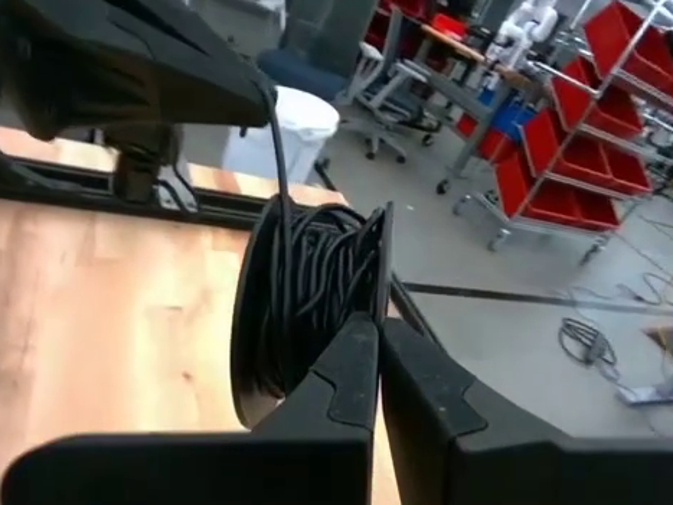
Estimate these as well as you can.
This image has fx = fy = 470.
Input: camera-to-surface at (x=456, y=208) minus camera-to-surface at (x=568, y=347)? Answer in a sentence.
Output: Along the optical axis, the surface at (x=456, y=208) is offset behind the surface at (x=568, y=347) by 3ft.
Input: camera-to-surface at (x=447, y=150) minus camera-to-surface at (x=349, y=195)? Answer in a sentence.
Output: Along the optical axis, the surface at (x=447, y=150) is offset behind the surface at (x=349, y=195) by 5ft.
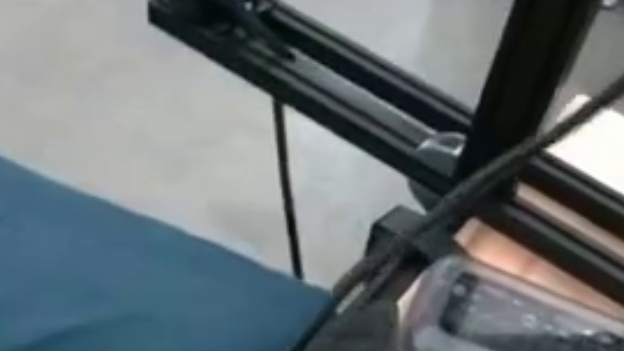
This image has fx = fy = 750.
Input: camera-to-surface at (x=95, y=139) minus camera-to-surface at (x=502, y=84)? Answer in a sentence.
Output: Along the optical axis, the surface at (x=95, y=139) is offset behind the surface at (x=502, y=84) by 4ft.
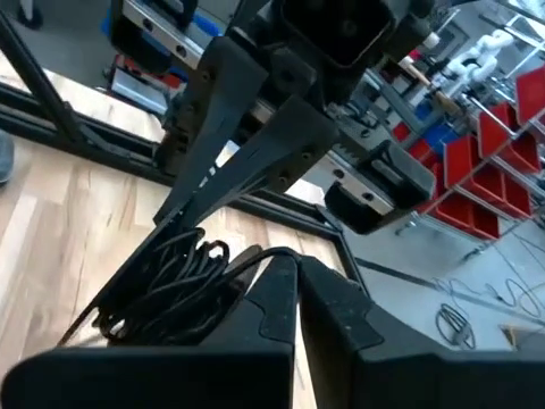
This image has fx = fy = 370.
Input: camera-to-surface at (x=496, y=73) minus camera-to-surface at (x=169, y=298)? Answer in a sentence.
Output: Along the optical axis, the surface at (x=496, y=73) is offset behind the surface at (x=169, y=298) by 9ft.
